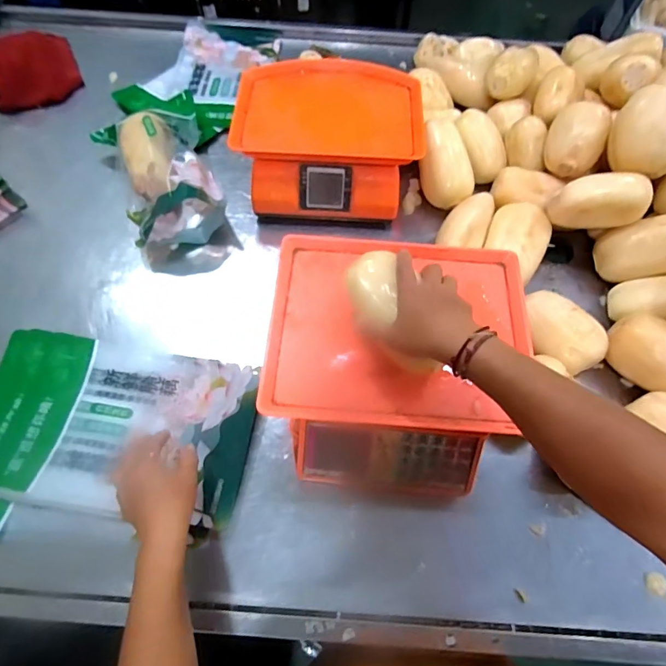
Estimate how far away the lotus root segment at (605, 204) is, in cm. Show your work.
Edge pixels: (544, 208), (653, 195)
Actual span ≈ 15.7 cm
Span in the image = √((653 - 544)² + (208 - 195)²) = 110 px
Focal length ≈ 430 px
Distance from the camera = focal length · actual span / span in the image = 430 · 15.7 / 110 = 61.4 cm
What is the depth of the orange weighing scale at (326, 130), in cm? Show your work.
Edge pixels: (227, 139), (426, 139)
Actual span ≈ 33.4 cm
Span in the image = 426 - 227 = 199 px
Distance from the camera = focal length · actual span / span in the image = 430 · 33.4 / 199 = 72.2 cm
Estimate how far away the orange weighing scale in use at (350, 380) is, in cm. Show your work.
Edge pixels: (265, 351), (532, 351)
Actual span ≈ 33.7 cm
Span in the image = 532 - 265 = 267 px
Distance from the camera = focal length · actual span / span in the image = 430 · 33.7 / 267 = 54.3 cm
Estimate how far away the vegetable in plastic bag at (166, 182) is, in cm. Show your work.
Edge pixels: (136, 112), (204, 272)
Actual span ≈ 28.1 cm
Span in the image = √((204 - 136)² + (272 - 112)²) = 174 px
Distance from the camera = focal length · actual span / span in the image = 430 · 28.1 / 174 = 69.4 cm
